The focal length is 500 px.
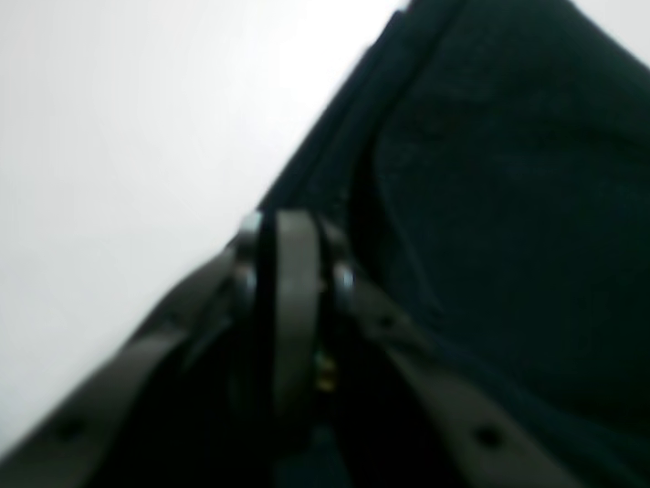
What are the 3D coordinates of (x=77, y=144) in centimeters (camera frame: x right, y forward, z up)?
(-7.1, 13.8, 2.8)

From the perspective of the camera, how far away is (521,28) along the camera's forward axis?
17.2 cm

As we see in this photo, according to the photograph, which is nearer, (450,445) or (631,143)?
(450,445)

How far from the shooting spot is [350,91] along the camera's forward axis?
15.8 cm

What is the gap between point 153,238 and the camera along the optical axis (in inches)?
5.67

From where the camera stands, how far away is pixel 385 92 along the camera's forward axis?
0.159 m

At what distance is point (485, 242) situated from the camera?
169 millimetres

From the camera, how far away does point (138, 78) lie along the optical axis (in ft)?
0.463

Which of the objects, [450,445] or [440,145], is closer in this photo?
[450,445]

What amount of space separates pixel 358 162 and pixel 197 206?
50 mm

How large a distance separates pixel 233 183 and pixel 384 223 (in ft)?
0.158

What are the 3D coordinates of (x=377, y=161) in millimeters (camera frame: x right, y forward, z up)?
(15, 155, 25)

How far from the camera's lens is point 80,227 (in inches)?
5.46

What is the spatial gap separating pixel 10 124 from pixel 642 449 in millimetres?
231

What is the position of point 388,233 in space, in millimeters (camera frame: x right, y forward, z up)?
(19, 158, 3)

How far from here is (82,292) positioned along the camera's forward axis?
139 millimetres

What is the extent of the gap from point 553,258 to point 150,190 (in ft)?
0.442

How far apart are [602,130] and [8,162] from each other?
186 mm

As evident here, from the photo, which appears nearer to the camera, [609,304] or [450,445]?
[450,445]

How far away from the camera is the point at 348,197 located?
15.4 cm

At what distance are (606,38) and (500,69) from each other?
42 millimetres
